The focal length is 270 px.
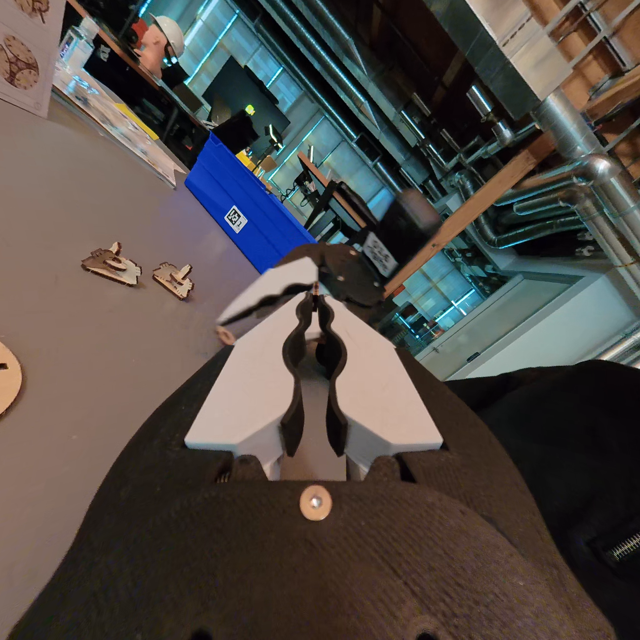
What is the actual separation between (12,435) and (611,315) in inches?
148.08

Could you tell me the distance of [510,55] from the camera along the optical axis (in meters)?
1.909

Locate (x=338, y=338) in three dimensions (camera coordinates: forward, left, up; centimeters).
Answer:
(10.0, -0.7, -0.7)

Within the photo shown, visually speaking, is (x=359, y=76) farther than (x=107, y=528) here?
Yes

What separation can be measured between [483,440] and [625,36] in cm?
366.9

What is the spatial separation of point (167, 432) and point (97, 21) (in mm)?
2580

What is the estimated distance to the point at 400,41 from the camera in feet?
11.479

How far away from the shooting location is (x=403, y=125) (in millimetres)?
4100

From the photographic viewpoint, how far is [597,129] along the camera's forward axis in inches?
89.38

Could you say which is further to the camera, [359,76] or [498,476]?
[359,76]

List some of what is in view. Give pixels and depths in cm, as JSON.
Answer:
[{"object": "grey tabletop", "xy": [86, 329], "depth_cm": 14.3}, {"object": "round wooden disc", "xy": [7, 377], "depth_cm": 10.1}, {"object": "blue bin", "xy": [242, 197], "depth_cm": 46.3}]

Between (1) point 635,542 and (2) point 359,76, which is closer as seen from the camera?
(1) point 635,542

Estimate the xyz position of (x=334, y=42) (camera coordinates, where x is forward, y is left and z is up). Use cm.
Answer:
(400.4, -21.1, 414.3)

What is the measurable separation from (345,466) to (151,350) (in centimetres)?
18.7

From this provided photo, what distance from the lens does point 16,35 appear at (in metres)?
0.227

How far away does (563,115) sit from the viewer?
2002 mm

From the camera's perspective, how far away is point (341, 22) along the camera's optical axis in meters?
3.781

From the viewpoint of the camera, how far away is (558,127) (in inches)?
80.60
